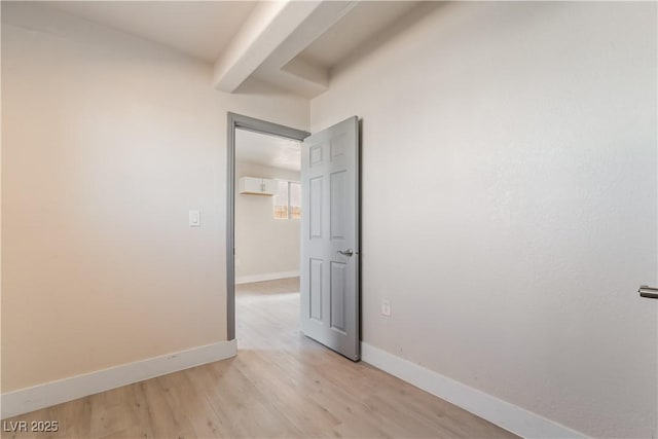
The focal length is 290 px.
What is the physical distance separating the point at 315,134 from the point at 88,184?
1811mm

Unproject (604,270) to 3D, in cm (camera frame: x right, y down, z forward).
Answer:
(122, 23, 130)

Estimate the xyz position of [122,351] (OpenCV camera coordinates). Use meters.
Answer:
(-1.46, 0.94, 2.08)

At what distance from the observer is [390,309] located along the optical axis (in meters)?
2.23

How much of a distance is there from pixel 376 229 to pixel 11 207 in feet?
7.71

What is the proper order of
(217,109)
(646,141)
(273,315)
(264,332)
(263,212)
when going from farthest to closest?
1. (263,212)
2. (273,315)
3. (264,332)
4. (217,109)
5. (646,141)

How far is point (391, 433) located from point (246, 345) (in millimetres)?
1618

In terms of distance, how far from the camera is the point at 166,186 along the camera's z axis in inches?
88.9

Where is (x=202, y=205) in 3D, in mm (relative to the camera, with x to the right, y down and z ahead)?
(-1050, -119, 2418)

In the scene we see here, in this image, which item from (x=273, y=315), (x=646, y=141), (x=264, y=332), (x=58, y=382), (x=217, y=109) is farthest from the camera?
(x=273, y=315)

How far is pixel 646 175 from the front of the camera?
3.94 feet

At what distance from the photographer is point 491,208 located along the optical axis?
1.67m

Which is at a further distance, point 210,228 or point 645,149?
point 210,228

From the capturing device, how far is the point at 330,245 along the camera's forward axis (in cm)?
266

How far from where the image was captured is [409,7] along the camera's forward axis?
204cm

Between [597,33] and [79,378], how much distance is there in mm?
3460

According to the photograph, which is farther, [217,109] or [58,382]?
[217,109]

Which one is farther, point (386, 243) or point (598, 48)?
point (386, 243)

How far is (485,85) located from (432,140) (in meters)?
0.42

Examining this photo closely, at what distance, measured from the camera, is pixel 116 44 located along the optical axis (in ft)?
6.84

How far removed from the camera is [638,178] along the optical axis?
4.00 feet

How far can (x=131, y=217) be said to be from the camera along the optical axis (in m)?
2.11

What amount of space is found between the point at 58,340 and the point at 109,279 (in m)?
0.45
